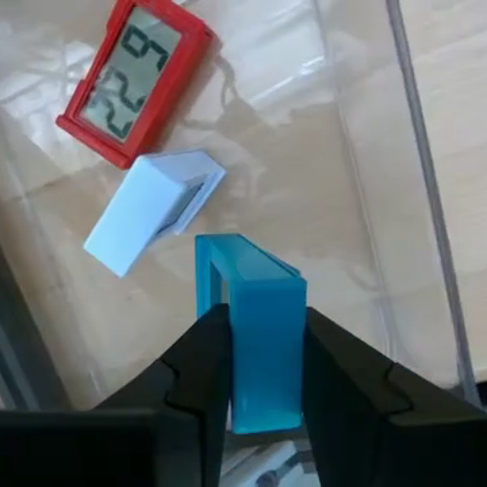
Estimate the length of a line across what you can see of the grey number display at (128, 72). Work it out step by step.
Actual size ≈ 2.2 cm
Opposite edges: (106, 61), (155, 87)
Apparent size = √((155 − 106)² + (87 − 61)²) = 55 px
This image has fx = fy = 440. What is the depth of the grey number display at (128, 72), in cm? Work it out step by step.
Depth = focal length × actual size / apparent size = 440 × 2.2 / 55 = 17.6 cm
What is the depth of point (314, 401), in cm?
8.4
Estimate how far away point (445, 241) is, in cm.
17.3
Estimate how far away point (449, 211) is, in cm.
17.0
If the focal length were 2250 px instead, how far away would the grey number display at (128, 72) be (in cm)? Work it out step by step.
Depth = focal length × actual size / apparent size = 2250 × 2.2 / 55 = 90.0 cm
